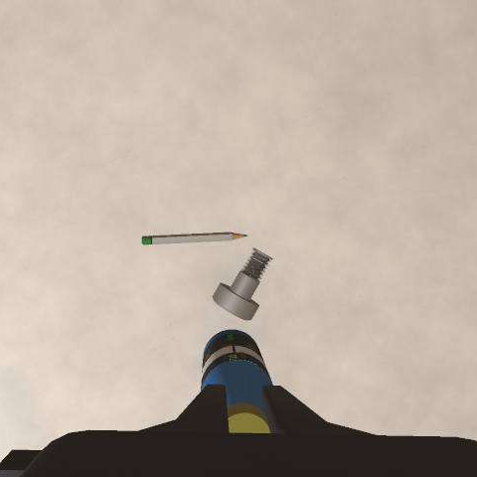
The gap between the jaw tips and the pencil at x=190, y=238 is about 9.2 inches.
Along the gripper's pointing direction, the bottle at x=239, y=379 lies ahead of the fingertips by 4.9 inches.
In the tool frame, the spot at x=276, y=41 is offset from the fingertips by 1.7 inches right, 8.6 inches up and 9.2 inches forward.
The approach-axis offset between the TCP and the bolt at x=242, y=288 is 8.1 inches.
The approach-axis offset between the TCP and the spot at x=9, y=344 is 9.2 inches.
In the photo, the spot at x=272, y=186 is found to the right of the gripper.
